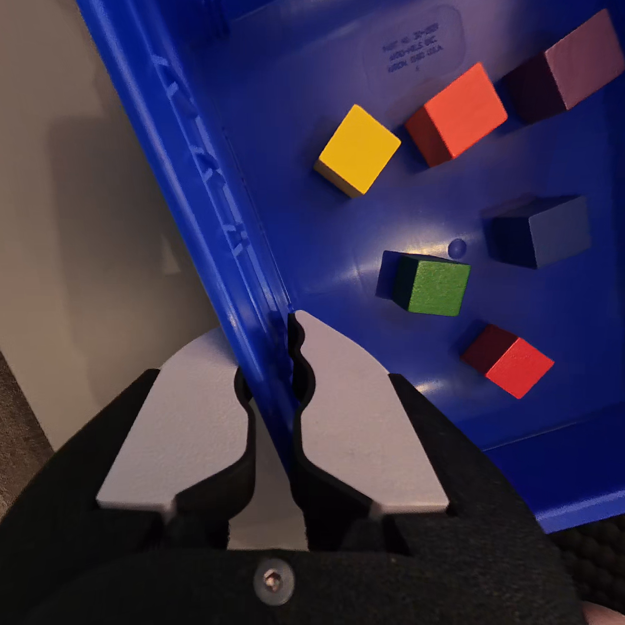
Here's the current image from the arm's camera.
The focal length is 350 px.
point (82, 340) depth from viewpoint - 0.186 m
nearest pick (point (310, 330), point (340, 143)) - point (310, 330)
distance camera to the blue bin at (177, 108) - 0.102 m
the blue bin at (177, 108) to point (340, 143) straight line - 0.074 m
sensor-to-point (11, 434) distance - 0.932 m
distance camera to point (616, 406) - 0.225 m
